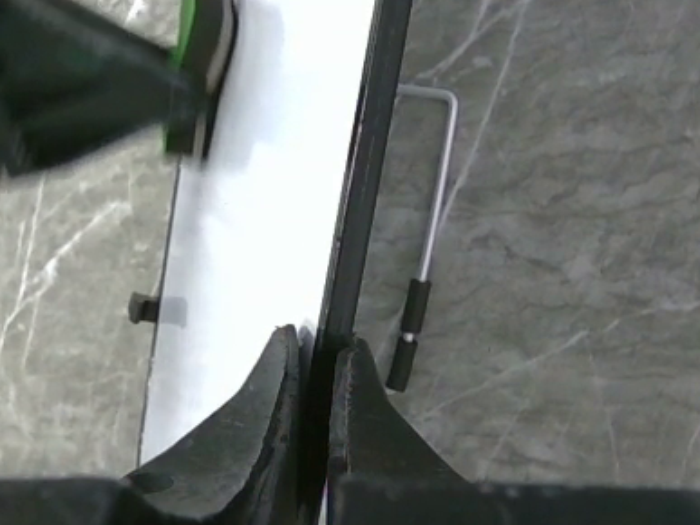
In this picture, how far from the camera is the surface at (x=100, y=149)?
Answer:
approx. 28 cm
how far behind the surface at (x=270, y=178), depth-wise, is the surface at (x=592, y=317)?
Answer:
approx. 12 cm
Estimate depth: the surface at (x=633, y=24).
Answer:
approx. 30 cm
Can you tell how far the surface at (x=652, y=254) is from the camera?
Answer:
approx. 30 cm
Camera-to-surface at (x=257, y=435) range?
Answer:
approx. 9 cm
How far back from the lens is the surface at (x=230, y=439)?
Answer:
approx. 9 cm
Measure the surface at (x=592, y=317) to the surface at (x=230, y=439), straight line.
Answer:
approx. 25 cm
